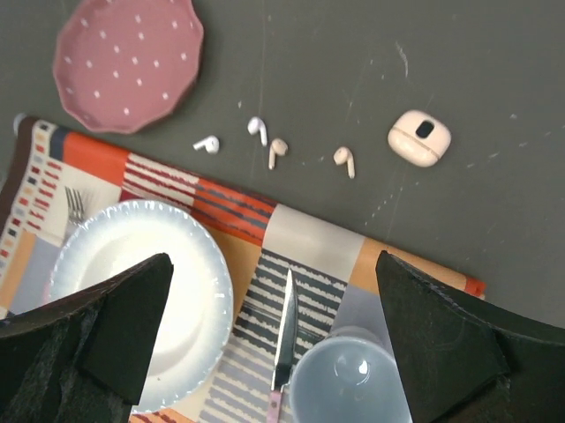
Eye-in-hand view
From this vantage point, how far off is the spot at [509, 360] (cm)? Roughly is fine. Just the number.
Answer:
6
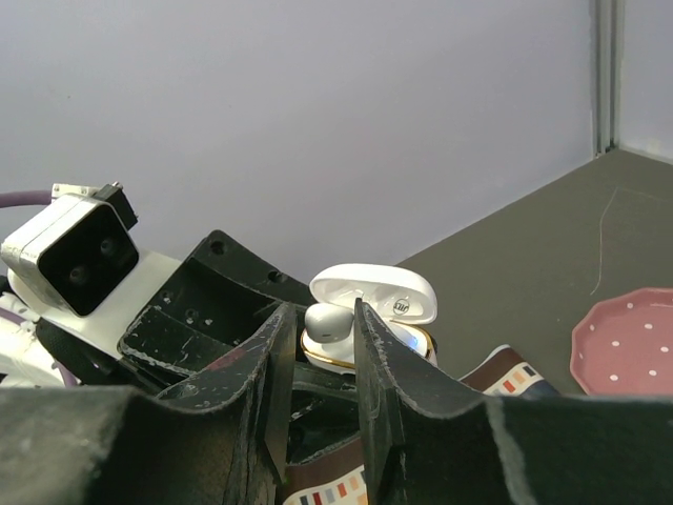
From this vantage point, how far off is the spot at [39, 24] (cm)? Roughly is fine. Just the number.
Answer:
45
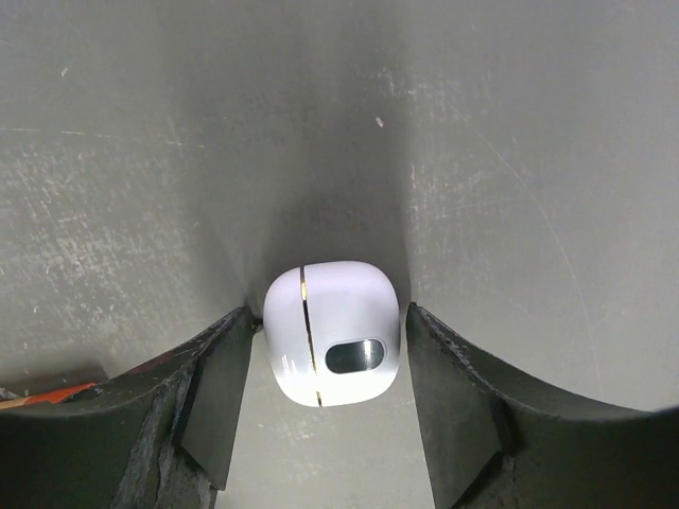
From this vantage point, how far off is the spot at [229, 176] (cm)? Roughly is fine. Just the number.
Answer:
13
